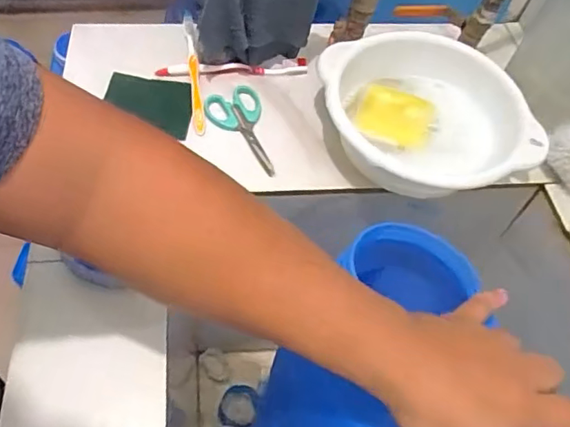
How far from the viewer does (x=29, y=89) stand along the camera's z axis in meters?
0.251

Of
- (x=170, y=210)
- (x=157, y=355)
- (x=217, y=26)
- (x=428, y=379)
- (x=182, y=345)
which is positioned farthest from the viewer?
(x=182, y=345)

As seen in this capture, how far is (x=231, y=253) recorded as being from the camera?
0.317 m

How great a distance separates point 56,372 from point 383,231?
31.0 cm

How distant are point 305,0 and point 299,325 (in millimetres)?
361

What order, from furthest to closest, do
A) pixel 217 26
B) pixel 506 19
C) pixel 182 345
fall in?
pixel 182 345 > pixel 506 19 > pixel 217 26

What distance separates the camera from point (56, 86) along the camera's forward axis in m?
0.275

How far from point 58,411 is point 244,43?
1.331ft

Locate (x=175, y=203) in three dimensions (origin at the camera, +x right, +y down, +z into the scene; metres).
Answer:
(-0.064, -0.007, 0.306)

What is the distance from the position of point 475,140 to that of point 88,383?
0.437 meters

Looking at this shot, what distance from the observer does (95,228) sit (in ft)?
0.969

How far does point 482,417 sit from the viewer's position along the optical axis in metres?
0.354

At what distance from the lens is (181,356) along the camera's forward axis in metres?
0.865

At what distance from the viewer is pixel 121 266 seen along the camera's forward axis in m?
0.316

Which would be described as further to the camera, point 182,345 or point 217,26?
point 182,345

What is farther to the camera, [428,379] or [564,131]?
[564,131]

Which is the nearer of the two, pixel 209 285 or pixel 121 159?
pixel 121 159

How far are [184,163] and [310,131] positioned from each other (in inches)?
12.46

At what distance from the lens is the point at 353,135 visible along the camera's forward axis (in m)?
0.508

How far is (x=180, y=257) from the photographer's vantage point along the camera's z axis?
31.4 cm

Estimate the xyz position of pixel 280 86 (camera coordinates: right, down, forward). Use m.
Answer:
(-0.007, -0.158, 0.636)

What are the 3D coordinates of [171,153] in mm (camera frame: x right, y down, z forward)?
(-68, -36, 309)

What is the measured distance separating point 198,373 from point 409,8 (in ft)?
2.028
